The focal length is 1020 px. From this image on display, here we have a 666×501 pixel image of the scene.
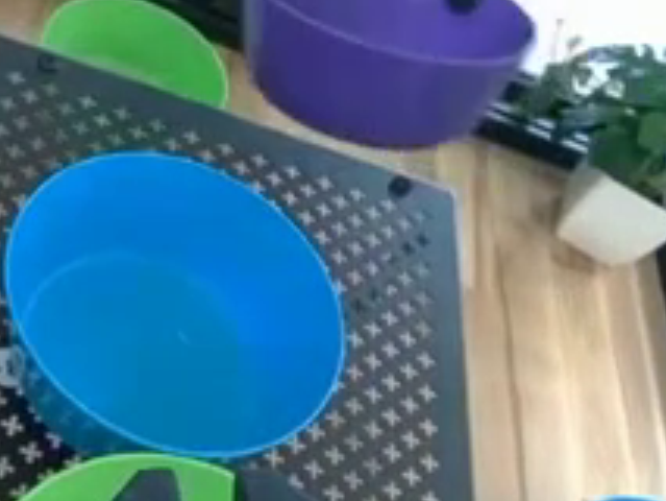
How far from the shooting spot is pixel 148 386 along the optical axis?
1.146 ft

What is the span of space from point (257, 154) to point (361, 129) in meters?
0.067

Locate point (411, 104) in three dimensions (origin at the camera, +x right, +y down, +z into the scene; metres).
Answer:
(0.027, -0.053, 0.399)

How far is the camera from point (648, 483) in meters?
0.673

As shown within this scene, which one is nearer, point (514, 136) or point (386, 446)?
point (386, 446)

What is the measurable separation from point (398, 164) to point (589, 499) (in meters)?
0.260

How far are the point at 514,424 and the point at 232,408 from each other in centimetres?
34.0

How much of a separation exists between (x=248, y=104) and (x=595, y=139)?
9.09 inches

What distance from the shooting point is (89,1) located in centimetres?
63.7

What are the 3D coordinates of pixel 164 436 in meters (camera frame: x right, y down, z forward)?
(-0.057, 0.063, 0.338)

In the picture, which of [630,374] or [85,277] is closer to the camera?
[85,277]

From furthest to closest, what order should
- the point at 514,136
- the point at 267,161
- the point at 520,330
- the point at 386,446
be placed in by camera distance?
the point at 514,136, the point at 520,330, the point at 267,161, the point at 386,446

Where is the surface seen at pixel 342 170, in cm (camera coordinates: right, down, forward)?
(0.2, -3.6, 47.8)

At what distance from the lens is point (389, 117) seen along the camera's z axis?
40.3 centimetres

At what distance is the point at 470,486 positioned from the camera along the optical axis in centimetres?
40.2

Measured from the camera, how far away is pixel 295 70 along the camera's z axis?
40.3 centimetres

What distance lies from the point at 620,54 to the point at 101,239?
50.6 cm

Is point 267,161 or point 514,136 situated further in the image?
point 514,136

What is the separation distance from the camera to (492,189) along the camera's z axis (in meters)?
0.783

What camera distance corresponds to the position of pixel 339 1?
48.0 centimetres

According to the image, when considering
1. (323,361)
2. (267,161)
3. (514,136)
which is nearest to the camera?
(323,361)

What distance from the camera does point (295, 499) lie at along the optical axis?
97 mm

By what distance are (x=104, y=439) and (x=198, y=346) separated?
71 mm
